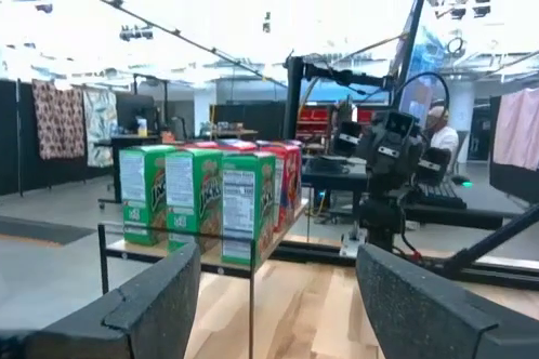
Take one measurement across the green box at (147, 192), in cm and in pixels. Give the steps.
Physical span ≈ 12.3 cm
Endpoints: (147, 146), (147, 244)
Apparent span = 244 - 146 = 98 px
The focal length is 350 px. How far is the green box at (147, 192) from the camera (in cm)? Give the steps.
Distance = focal length * physical span / apparent span = 350 * 12.3 / 98 = 43.9 cm
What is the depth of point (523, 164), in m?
5.217
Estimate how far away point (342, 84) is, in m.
1.278
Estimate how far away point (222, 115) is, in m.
5.379
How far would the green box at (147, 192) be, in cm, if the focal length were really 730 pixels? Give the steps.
Distance = focal length * physical span / apparent span = 730 * 12.3 / 98 = 91.6 cm
